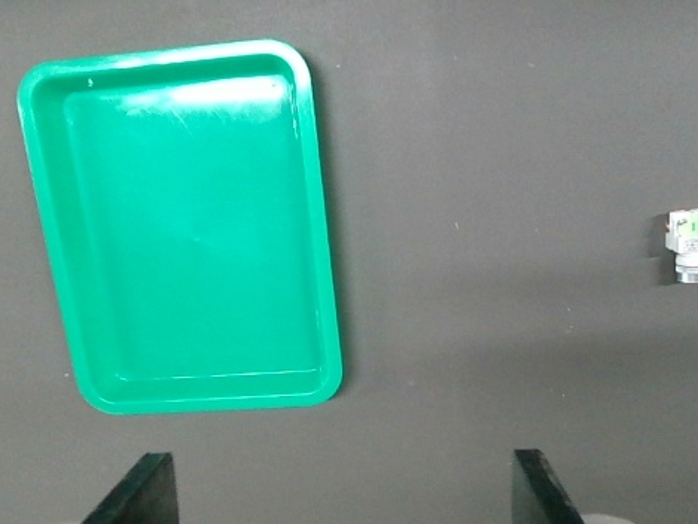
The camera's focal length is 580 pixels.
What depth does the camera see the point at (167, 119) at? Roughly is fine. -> 54 cm.
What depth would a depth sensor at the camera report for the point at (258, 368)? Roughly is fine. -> 58 cm.
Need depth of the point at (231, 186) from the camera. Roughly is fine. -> 55 cm.
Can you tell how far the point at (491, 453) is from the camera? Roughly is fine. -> 57 cm.
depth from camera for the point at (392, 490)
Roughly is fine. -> 59 cm.
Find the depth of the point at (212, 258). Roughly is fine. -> 56 cm.
